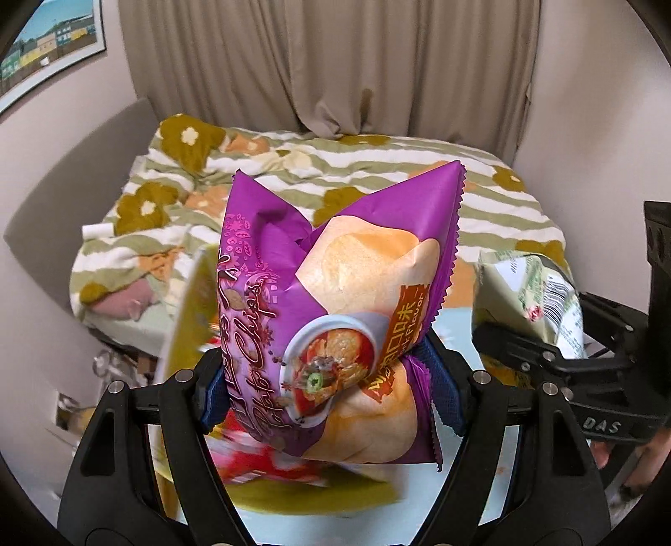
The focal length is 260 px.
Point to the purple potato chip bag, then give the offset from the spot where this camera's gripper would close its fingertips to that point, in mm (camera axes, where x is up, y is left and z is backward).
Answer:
(336, 311), offset (21, -1, 65)

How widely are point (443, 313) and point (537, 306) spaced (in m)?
0.322

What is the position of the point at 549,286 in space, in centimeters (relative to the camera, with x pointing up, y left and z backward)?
(-1.6, -12.2, -10.7)

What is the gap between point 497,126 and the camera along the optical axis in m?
1.104

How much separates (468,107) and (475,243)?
83.8 centimetres

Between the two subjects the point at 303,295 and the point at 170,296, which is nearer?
the point at 303,295

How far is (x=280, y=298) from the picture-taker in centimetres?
6.7

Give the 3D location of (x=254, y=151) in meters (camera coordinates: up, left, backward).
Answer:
(0.462, 0.346, -1.021)

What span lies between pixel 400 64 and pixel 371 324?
130.1cm

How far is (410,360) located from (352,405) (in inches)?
1.10

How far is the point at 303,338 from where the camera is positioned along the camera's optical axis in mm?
65

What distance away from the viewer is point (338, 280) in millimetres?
68

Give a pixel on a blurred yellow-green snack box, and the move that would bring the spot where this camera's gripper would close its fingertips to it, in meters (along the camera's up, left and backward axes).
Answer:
(189, 328), offset (-0.053, 0.179, -0.144)

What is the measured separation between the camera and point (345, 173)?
979 mm

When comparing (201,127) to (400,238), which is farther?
(201,127)

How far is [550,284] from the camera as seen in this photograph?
108 mm

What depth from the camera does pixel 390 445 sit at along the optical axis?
78mm

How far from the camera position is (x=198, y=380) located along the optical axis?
7.1 centimetres

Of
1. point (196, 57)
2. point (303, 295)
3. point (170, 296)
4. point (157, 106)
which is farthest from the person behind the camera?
point (157, 106)
